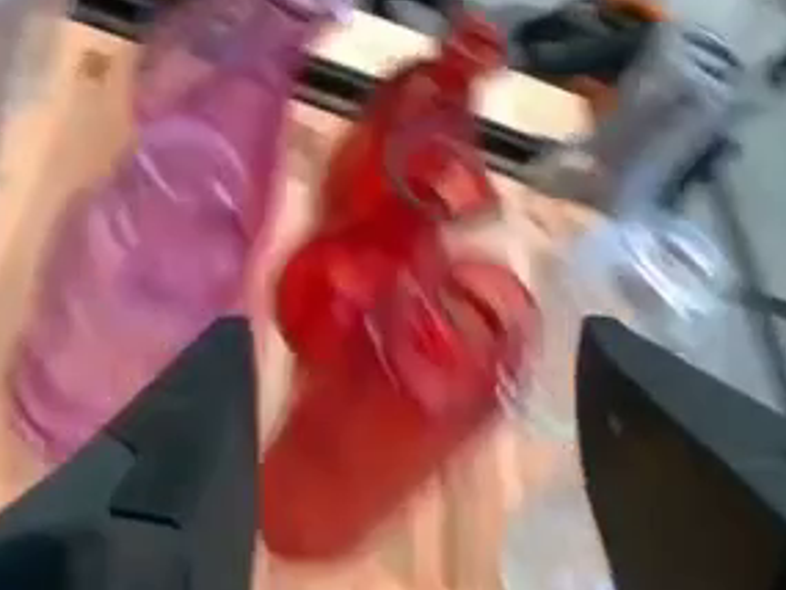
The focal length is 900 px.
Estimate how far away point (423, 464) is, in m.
0.28
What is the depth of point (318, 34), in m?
0.28
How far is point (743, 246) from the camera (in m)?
2.52
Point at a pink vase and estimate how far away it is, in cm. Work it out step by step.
Position in the image: (161, 230)
Endpoints: (118, 171), (260, 238)
Size in the image = sqrt((260 - 118)^2 + (238 - 171)^2) = 157 px
True size: about 4.8 cm
Distance = focal length * true size / size in the image = 900 * 4.8 / 157 = 27.5 cm
